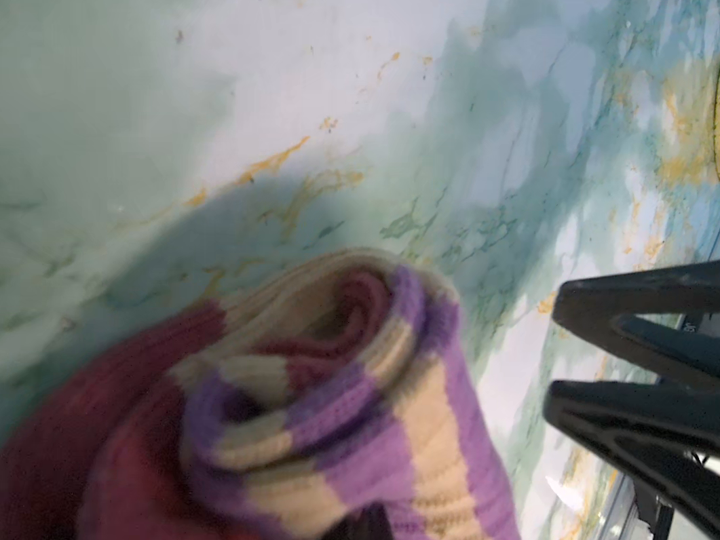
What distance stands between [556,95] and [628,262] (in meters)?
0.113

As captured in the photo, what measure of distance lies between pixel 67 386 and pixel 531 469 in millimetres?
171

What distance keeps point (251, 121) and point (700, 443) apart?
0.104 meters

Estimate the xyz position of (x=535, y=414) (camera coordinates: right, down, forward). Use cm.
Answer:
(6.9, 5.2, 18.3)

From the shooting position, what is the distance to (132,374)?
0.237 ft

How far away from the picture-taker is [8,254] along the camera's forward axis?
0.063 m

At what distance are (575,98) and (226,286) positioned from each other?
0.529 ft

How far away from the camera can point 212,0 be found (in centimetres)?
7.8

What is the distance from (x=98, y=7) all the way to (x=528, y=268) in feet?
0.485

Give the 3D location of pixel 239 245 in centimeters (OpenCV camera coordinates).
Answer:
(-2.3, -0.5, 8.7)

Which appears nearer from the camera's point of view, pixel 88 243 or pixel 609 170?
pixel 88 243

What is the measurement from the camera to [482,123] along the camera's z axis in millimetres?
139

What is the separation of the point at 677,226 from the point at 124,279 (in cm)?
34.0

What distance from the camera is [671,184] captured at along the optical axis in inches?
11.17

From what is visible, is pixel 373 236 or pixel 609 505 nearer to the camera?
pixel 373 236

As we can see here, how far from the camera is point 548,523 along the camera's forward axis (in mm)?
201

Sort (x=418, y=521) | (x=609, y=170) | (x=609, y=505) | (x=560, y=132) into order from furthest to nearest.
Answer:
(x=609, y=505) → (x=609, y=170) → (x=560, y=132) → (x=418, y=521)

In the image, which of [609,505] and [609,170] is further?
[609,505]

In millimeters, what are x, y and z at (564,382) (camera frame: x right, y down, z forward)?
(47, 24, 107)

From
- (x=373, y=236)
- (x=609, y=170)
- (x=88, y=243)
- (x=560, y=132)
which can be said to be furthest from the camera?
(x=609, y=170)

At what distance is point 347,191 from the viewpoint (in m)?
0.104

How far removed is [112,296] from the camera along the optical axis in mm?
73

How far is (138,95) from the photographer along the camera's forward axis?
0.236 feet
